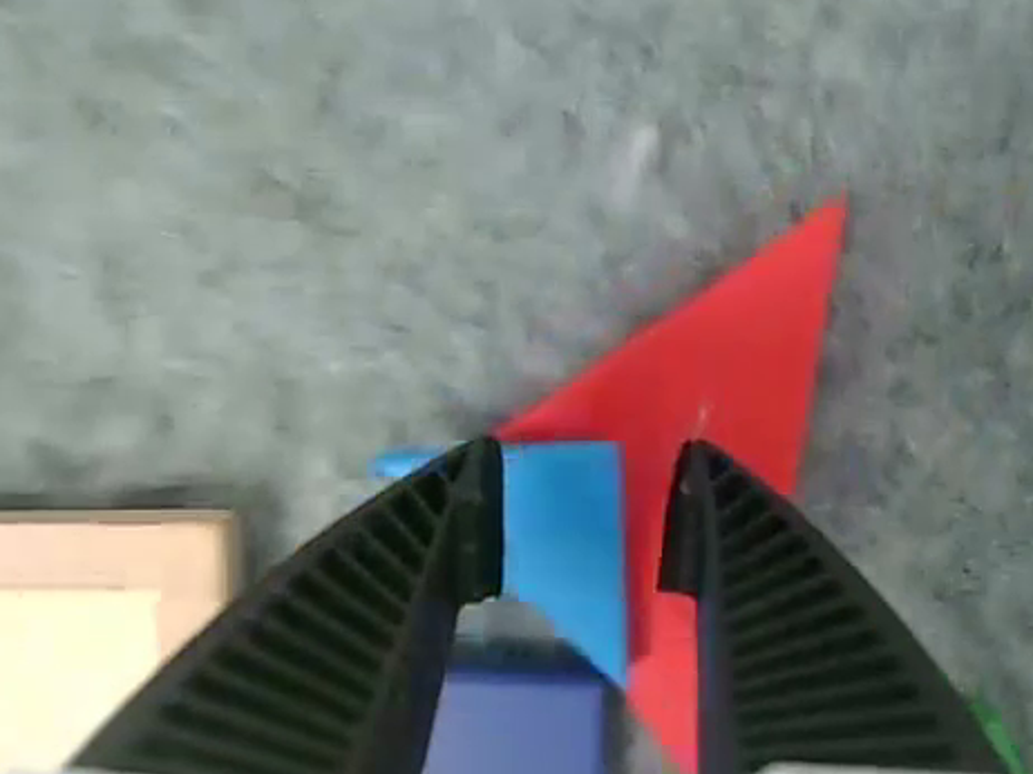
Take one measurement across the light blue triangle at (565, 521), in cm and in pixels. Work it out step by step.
Real size ≈ 2.9 cm
Endpoints: (565, 444), (565, 636)
Apparent size = 636 - 444 = 192 px
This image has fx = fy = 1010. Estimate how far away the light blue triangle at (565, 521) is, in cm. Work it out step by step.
Depth = focal length * real size / apparent size = 1010 * 2.9 / 192 = 15.3 cm
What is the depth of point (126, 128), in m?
0.16
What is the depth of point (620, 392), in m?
0.16
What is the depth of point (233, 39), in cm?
16.5
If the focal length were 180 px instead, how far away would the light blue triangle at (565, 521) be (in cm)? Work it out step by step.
Depth = focal length * real size / apparent size = 180 * 2.9 / 192 = 2.7 cm
